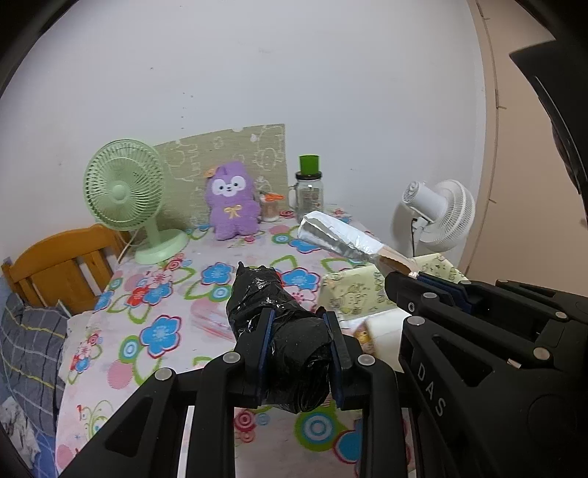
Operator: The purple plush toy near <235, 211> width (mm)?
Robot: 123 mm
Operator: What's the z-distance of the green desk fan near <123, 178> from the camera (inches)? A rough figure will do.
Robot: 14 in
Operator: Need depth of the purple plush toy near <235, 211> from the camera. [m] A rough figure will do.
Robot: 0.56 m
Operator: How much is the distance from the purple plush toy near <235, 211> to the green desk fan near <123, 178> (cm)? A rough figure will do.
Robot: 30 cm
